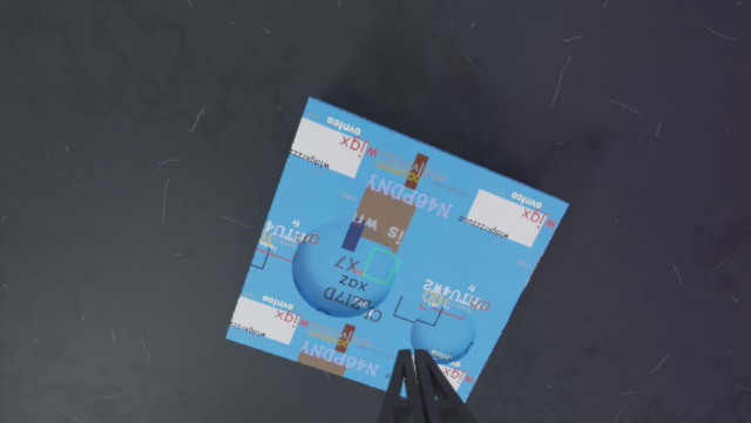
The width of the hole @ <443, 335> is 3 centimeters.
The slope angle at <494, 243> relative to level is 0°.
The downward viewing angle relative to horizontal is 76°.
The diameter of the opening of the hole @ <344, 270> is 5 centimeters.
